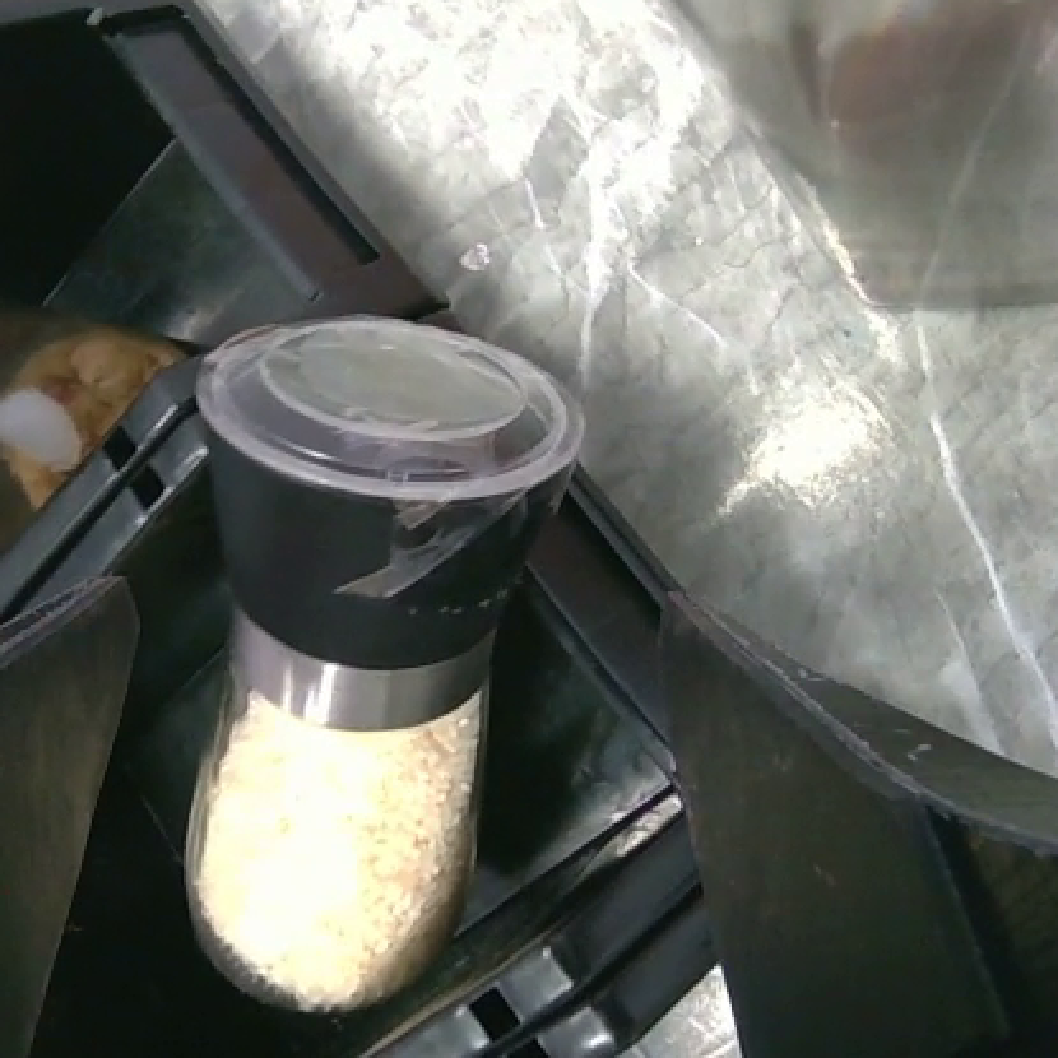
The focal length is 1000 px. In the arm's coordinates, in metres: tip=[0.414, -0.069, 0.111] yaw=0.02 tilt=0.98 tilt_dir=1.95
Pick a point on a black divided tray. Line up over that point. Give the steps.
Black divided tray: pixel (67, 149)
Where the gripper would land: (406, 609)
Gap right in the image ≈ -0.137 m
Gap up in the image ≈ 0.110 m
Image right, in the arm's axes = (cos(yaw), sin(yaw)) = (cos(0.02), sin(0.02)) = (1.000, 0.020)
Image up, in the arm's axes = (-sin(yaw), cos(yaw)) = (-0.020, 1.000)
Move = gap right × image right + gap up × image up = -0.137 × (1.000, 0.020) + 0.110 × (-0.020, 1.000) = (-0.139, 0.107) m
New position = tip + move = (0.414, -0.069) + (-0.139, 0.107) = (0.275, 0.038) m
Distance to move = √((-0.139)² + 0.107²) = 0.175 m
Already lined up (within 0.02 m)? 0.175 ≥ 0.02, so no
